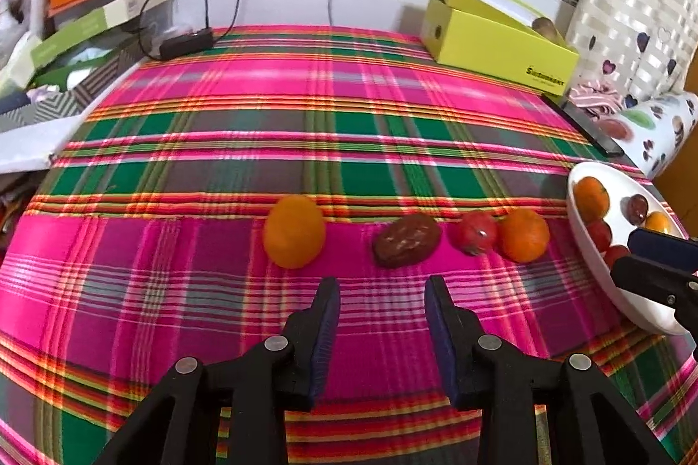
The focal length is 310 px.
[request] Please tell me how long the brown fruit is. Give it in millimetres. Roughly is fine. Just the number.
[reply] 42
[request] In this image, is the brown fruit narrower than 60 millimeters?
[reply] Yes.
[request] Tell me the distance from the viewpoint to the brown fruit. Give it in millimetres. Roughly is fine. Just the number.
[reply] 162
